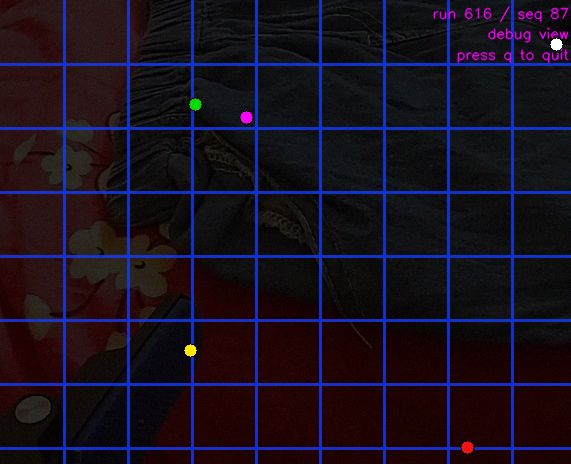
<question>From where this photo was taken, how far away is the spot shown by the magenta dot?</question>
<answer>20 centimetres</answer>
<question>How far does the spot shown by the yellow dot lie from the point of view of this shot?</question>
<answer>11 centimetres</answer>
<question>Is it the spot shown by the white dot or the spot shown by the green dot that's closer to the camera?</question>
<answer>the spot shown by the green dot</answer>
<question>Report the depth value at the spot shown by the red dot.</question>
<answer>17 centimetres</answer>
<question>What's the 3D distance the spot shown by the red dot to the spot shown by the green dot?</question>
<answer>16 centimetres</answer>
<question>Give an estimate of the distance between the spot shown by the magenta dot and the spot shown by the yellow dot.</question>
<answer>11 centimetres</answer>
